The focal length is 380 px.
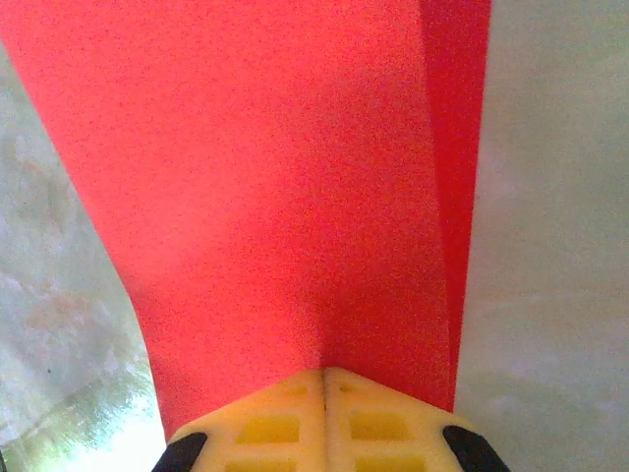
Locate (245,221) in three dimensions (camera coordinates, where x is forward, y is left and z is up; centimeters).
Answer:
(9.4, 1.8, 0.4)

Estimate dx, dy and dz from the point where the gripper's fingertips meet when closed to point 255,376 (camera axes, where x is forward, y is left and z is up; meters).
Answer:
(0.015, 0.019, -0.003)

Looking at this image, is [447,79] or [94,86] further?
[94,86]

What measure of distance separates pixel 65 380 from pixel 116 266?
97 mm

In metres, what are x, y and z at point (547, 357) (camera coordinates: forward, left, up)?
(0.067, -0.041, -0.021)

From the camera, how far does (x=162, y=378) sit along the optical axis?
13.5cm

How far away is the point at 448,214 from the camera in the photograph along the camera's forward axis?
0.069m

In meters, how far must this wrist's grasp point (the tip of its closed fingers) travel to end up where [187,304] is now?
0.050

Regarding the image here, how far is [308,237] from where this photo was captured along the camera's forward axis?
0.086 metres

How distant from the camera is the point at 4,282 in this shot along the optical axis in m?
0.199

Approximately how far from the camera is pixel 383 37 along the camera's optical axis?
6.5cm

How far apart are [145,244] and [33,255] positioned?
0.301 ft

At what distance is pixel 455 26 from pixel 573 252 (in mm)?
41

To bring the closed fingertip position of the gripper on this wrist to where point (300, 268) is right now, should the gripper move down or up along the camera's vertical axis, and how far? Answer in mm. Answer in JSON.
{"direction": "up", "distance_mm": 29}

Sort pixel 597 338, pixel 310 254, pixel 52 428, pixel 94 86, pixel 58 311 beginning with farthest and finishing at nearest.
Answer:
pixel 52 428 > pixel 58 311 > pixel 94 86 > pixel 310 254 > pixel 597 338

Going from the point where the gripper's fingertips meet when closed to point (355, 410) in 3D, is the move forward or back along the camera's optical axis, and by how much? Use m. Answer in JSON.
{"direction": "back", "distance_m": 0.022}

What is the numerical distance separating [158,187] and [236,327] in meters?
0.045

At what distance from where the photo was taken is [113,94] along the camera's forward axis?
0.350ft

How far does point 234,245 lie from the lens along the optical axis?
9.8 centimetres

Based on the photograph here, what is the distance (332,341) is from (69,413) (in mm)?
179

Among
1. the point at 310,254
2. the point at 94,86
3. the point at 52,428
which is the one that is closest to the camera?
the point at 310,254

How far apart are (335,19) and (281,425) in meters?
0.076

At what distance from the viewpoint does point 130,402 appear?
15.4cm

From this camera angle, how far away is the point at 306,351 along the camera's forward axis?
0.095 metres

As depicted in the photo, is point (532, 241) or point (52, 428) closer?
point (532, 241)

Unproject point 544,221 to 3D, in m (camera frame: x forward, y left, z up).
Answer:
(0.062, -0.037, 0.002)

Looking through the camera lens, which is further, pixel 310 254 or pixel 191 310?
pixel 191 310
